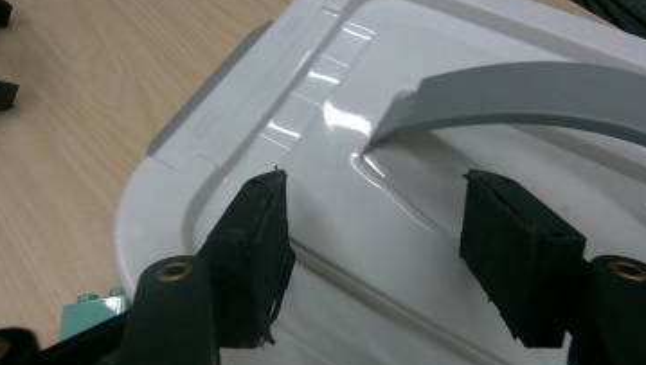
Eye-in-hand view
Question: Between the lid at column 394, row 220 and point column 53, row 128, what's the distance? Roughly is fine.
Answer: Straight line: 26 cm.

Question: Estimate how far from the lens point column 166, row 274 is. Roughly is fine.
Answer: The camera is 7 cm from point column 166, row 274.

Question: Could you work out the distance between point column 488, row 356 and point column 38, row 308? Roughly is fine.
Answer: I'd say 24 cm.

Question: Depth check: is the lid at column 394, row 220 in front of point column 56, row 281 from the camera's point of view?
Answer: yes

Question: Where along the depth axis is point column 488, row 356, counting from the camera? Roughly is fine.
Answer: About 14 cm from the camera.

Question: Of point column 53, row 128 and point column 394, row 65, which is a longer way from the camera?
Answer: The farther one is point column 53, row 128.

